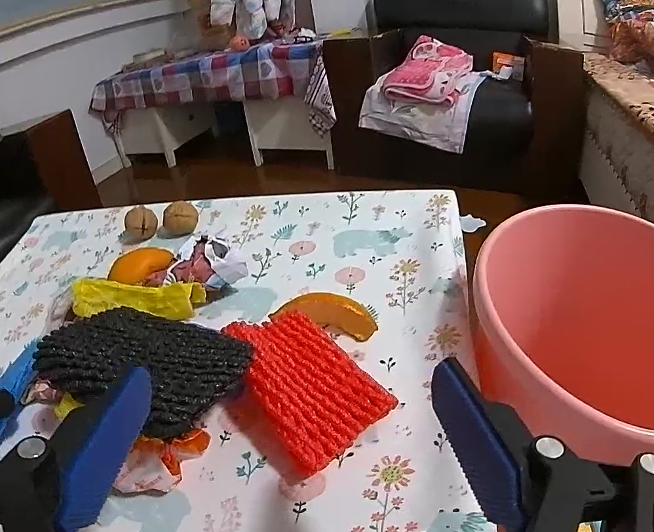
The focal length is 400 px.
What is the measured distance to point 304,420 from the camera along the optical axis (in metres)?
0.19

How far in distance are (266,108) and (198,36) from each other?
841mm

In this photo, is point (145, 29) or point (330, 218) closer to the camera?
point (330, 218)

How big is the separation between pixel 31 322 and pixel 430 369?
338 mm

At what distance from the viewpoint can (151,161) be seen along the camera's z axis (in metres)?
2.06

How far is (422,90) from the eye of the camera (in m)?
1.19

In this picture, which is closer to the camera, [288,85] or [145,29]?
[288,85]

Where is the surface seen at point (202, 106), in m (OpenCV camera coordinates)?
(-0.677, -0.884, 2.043)

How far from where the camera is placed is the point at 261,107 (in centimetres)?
158.0

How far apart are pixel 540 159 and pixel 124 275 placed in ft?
4.35

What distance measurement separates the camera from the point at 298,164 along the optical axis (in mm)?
1739

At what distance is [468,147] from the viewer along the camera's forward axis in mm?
1272

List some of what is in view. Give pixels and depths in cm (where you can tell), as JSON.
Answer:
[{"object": "red foam net", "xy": [309, 387]}, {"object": "orange peel", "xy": [329, 315], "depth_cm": 25.8}, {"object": "yellow wrapper", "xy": [132, 298]}, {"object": "pink bucket", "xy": [611, 334], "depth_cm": 30.9}, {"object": "black foam net", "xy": [145, 354]}]

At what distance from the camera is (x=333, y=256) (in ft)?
1.10

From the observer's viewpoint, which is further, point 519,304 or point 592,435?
point 519,304

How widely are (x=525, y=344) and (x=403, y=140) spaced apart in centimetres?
113.4

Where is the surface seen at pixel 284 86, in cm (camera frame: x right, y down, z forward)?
(-15.7, -69.0, 144.9)

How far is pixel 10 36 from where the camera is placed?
1.17 meters
